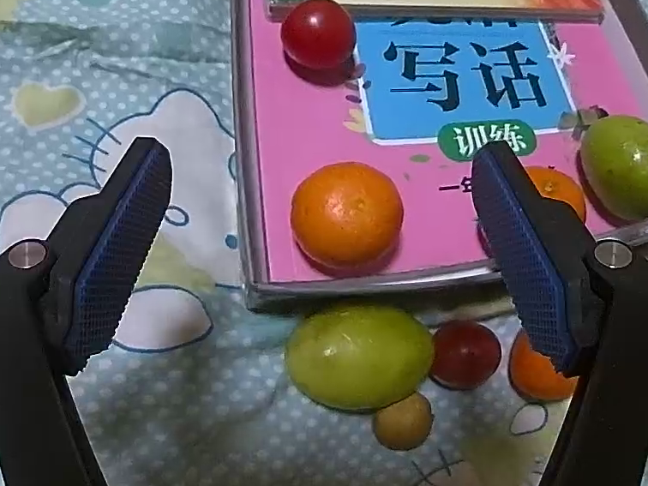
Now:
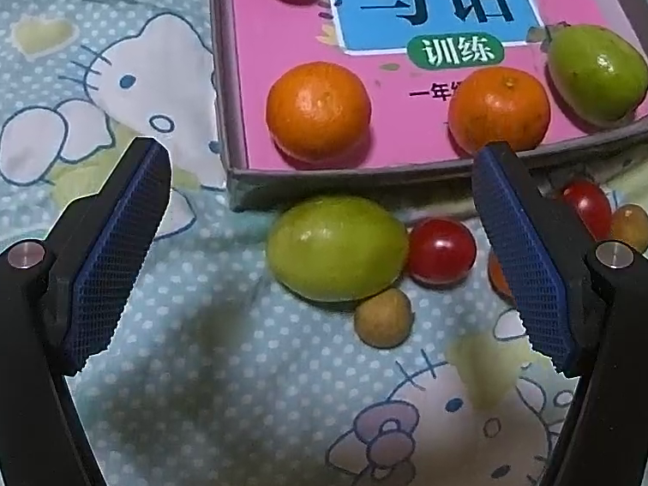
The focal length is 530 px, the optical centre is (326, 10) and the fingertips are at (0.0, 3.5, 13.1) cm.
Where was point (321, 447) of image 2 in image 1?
out of view
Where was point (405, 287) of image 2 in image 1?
[425, 389]
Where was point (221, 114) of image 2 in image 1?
[241, 208]
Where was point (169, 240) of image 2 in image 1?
[183, 349]
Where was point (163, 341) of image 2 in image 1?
[176, 452]
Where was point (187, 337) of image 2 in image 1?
[200, 447]
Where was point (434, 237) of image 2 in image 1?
[460, 343]
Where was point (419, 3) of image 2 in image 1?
[451, 86]
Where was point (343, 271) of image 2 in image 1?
[365, 381]
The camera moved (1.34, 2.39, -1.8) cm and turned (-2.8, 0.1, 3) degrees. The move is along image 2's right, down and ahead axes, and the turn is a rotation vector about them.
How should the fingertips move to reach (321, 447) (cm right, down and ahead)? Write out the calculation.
Match in image 1: out of view, so can't triangulate
Estimated depth ~ 13.4 cm
Right of the camera ~ -0.2 cm
Down from the camera ~ 14.8 cm
Offset = (right, down, depth) - fingertips = (-0.2, 14.8, 13.4) - (0.0, 3.5, 13.1) = (-0.2, 11.3, 0.3) cm
Between the fingers? no
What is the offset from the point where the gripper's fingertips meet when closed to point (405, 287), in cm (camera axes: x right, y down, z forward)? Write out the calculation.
Match in image 1: (425, 389)
Lens distortion: too large to triangulate
Estimated depth ~ 18.5 cm
Right of the camera ~ 3.1 cm
Down from the camera ~ 10.8 cm
Offset = (right, down, depth) - fingertips = (3.1, 10.8, 18.5) - (0.0, 3.5, 13.1) = (3.1, 7.3, 5.4) cm
Between the fingers? no
